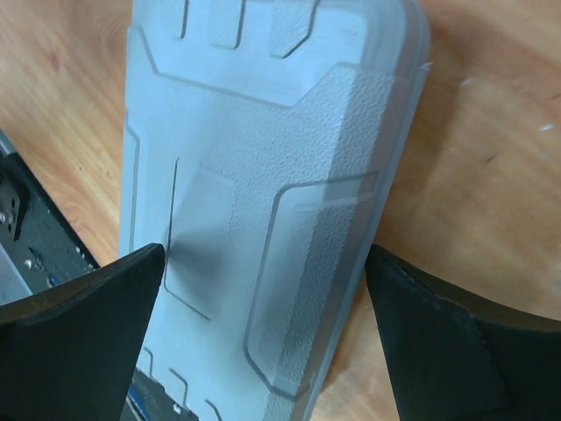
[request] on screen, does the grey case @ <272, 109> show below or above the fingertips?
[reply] above
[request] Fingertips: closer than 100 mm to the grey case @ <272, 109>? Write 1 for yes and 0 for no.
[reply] 1
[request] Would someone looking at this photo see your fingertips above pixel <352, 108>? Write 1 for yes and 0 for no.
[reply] 0
